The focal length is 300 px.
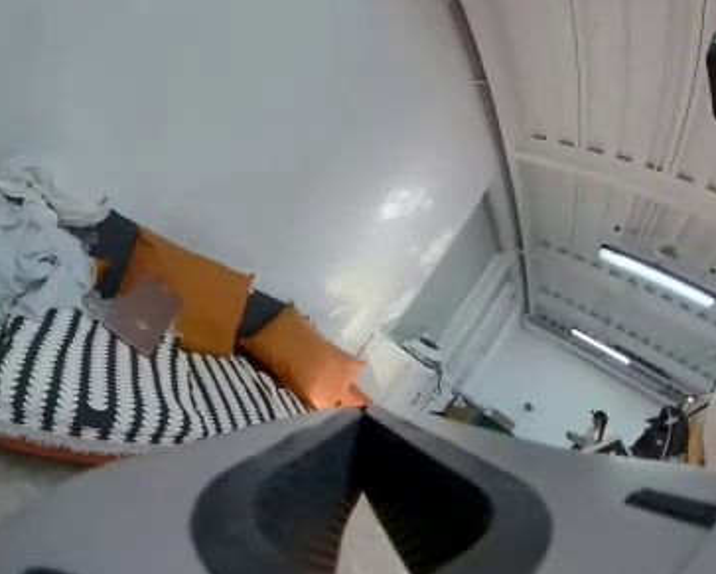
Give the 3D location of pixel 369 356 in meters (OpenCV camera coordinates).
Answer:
(0.086, 0.505, 2.145)

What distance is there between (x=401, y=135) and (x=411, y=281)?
1.08 meters

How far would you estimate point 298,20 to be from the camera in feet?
2.95

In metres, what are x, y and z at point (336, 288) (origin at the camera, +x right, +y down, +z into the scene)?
(-0.126, 0.012, 1.719)

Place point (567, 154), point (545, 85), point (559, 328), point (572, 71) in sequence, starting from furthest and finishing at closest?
point (559, 328)
point (567, 154)
point (545, 85)
point (572, 71)

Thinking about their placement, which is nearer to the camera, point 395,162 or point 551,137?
point 395,162

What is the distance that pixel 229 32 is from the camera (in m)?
0.78

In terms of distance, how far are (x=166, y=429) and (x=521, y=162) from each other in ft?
9.44

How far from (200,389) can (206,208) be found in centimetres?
66.2

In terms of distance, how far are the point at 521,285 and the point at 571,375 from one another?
2.25 m

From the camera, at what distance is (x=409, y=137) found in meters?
1.56

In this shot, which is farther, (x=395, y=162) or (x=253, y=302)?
(x=395, y=162)

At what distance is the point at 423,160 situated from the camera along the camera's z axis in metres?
1.72

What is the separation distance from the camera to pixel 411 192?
1779mm

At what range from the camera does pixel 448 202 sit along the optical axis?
2098 millimetres

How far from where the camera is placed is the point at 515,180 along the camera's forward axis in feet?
7.97

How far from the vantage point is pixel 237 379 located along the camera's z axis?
1.03 meters

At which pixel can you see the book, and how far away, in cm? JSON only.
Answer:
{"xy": [141, 316], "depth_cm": 73.7}
